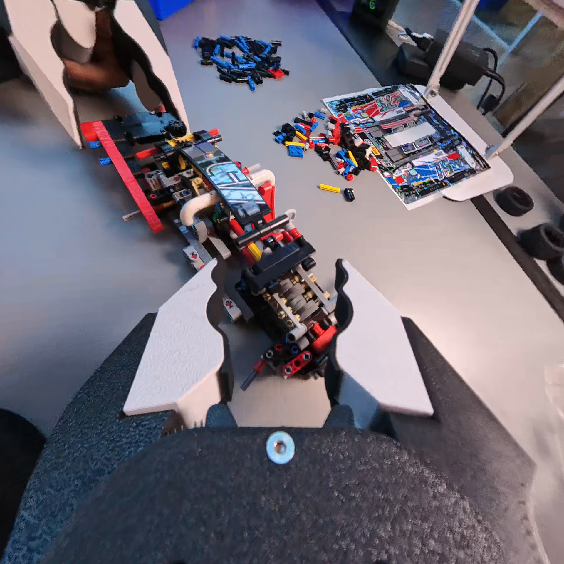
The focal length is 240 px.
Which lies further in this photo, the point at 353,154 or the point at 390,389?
the point at 353,154

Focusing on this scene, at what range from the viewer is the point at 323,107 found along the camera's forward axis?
1.090 ft

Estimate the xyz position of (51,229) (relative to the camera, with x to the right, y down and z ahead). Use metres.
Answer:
(-0.184, -0.042, 0.189)

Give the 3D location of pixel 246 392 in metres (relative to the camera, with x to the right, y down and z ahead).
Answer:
(-0.026, 0.080, 0.172)

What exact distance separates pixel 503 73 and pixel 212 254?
3.740 metres

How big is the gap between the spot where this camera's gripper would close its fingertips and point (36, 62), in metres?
0.208

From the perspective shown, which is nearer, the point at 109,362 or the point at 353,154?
the point at 109,362

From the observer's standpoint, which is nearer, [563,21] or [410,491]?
[410,491]

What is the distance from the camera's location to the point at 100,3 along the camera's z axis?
0.184 meters

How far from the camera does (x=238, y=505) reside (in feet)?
0.137

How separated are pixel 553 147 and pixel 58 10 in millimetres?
3126

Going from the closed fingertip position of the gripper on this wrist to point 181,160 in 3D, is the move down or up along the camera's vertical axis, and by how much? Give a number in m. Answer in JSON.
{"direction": "up", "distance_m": 0.080}

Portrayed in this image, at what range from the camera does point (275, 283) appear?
0.508ft

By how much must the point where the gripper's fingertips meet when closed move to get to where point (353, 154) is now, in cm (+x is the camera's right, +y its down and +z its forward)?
(9.0, -14.5, 14.5)

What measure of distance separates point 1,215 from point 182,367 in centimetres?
23.4

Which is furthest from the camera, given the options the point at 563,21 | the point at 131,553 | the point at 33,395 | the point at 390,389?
the point at 563,21

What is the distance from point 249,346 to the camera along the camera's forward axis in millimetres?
185

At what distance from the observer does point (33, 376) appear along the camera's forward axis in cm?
15.0

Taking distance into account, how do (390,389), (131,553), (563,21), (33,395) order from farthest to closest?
1. (563,21)
2. (33,395)
3. (390,389)
4. (131,553)

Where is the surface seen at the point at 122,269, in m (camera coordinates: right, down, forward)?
(-0.127, -0.010, 0.188)

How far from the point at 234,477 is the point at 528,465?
11.02 inches

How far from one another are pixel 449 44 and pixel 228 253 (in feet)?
1.335

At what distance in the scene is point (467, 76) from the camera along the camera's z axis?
15.67 inches

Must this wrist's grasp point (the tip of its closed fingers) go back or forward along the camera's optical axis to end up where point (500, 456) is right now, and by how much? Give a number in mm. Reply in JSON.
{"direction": "back", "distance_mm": 101}

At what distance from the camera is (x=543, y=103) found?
0.258 meters

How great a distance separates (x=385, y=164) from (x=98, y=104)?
0.336 m

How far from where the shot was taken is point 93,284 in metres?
0.179
